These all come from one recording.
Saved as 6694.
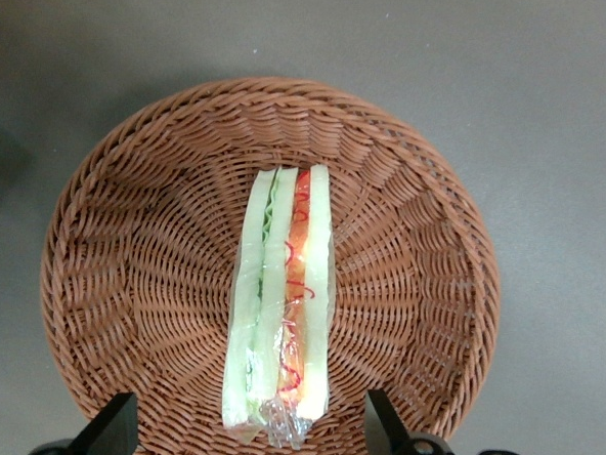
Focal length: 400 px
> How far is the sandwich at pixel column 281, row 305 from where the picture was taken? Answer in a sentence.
From the lens, the sandwich at pixel column 281, row 305 is about 0.191m away.
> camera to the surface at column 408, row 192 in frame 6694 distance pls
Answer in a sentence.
The depth of the surface at column 408, row 192 in frame 6694 is 0.247m.
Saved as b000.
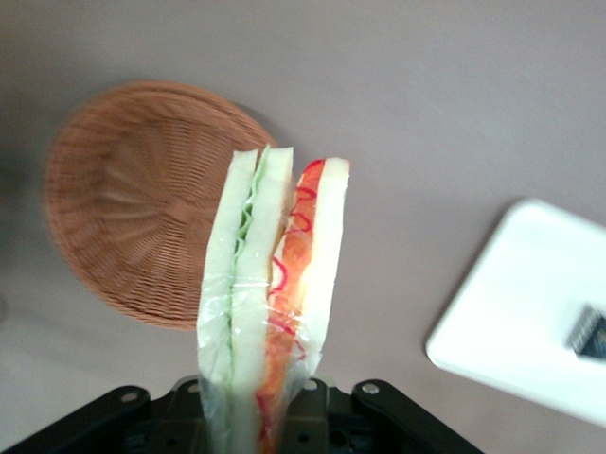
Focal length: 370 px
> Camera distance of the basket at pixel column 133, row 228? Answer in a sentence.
As far as I can tell, the basket at pixel column 133, row 228 is 0.454m from the camera.
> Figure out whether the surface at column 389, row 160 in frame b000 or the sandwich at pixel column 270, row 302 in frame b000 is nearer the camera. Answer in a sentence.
The sandwich at pixel column 270, row 302 in frame b000 and the surface at column 389, row 160 in frame b000 differ in depth, and the closer of them is the sandwich at pixel column 270, row 302 in frame b000.
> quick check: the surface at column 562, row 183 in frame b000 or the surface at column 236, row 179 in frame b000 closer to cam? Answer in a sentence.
In the depth comparison of the surface at column 562, row 183 in frame b000 and the surface at column 236, row 179 in frame b000, the closer one is the surface at column 236, row 179 in frame b000.
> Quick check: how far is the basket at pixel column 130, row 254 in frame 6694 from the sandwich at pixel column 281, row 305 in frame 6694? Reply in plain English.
Straight-line distance, the basket at pixel column 130, row 254 in frame 6694 to the sandwich at pixel column 281, row 305 in frame 6694: 0.141m.
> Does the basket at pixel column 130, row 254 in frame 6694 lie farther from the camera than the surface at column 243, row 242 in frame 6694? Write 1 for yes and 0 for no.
1
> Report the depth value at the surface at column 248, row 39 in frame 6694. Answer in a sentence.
The camera's distance to the surface at column 248, row 39 in frame 6694 comes out to 0.266m.
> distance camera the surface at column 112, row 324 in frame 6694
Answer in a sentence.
Measured from the camera, the surface at column 112, row 324 in frame 6694 is 0.276m away.
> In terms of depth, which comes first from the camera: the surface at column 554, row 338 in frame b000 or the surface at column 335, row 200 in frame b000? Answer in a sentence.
Comparing how far the surface at column 554, row 338 in frame b000 and the surface at column 335, row 200 in frame b000 are from the camera, the nearer is the surface at column 335, row 200 in frame b000.
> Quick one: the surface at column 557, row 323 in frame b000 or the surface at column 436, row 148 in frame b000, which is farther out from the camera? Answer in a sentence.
Comparing the surface at column 557, row 323 in frame b000 and the surface at column 436, row 148 in frame b000, the more distant object is the surface at column 557, row 323 in frame b000.
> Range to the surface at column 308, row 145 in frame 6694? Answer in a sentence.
The surface at column 308, row 145 in frame 6694 sits 0.258m from the camera.
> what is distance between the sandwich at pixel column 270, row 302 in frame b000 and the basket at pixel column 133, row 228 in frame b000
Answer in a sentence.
As the crow flies, the sandwich at pixel column 270, row 302 in frame b000 to the basket at pixel column 133, row 228 in frame b000 is 0.393m.
